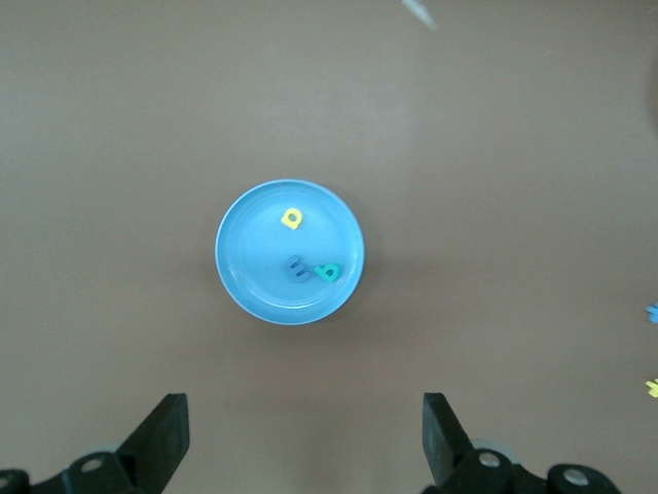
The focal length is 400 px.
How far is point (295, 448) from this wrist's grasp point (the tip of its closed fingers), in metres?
0.507

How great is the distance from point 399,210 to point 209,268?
0.276 m

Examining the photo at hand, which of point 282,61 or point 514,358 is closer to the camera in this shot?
point 282,61

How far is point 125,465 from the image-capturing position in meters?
0.110

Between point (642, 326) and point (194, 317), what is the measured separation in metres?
0.651

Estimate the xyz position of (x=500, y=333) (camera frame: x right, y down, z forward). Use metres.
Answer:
(0.245, 0.120, 0.578)

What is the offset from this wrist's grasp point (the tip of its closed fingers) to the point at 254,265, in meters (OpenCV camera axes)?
(-0.097, -0.044, 0.386)

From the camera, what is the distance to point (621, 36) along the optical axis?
0.507 m

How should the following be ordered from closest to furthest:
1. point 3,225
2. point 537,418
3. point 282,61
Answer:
point 282,61
point 3,225
point 537,418

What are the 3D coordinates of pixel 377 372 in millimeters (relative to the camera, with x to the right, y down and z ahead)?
(67, 177, 587)

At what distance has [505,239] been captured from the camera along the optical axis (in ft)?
1.814

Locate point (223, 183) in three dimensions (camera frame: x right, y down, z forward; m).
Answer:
(-0.146, -0.091, 0.537)

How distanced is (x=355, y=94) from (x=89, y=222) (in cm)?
40.0

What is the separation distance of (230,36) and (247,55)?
0.030 m

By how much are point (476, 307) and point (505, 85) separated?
301 mm

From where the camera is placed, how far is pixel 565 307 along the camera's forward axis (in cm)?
57.1

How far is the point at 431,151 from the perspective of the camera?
1.744 feet

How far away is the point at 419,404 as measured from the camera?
0.596m

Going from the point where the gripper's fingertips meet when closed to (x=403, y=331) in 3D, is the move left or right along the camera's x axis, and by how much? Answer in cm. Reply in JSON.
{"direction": "right", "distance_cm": 11.3}

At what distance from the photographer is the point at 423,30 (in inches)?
19.85

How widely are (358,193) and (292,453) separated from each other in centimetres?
40.6

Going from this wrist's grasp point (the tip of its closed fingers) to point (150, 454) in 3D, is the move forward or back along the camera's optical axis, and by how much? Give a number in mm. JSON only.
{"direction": "back", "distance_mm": 46}

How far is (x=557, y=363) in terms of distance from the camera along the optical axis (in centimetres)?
58.7

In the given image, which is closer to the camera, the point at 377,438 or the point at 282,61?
the point at 282,61

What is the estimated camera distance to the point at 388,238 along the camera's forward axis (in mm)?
552

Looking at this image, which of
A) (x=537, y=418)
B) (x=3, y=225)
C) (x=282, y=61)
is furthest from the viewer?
(x=537, y=418)

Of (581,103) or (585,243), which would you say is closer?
(581,103)
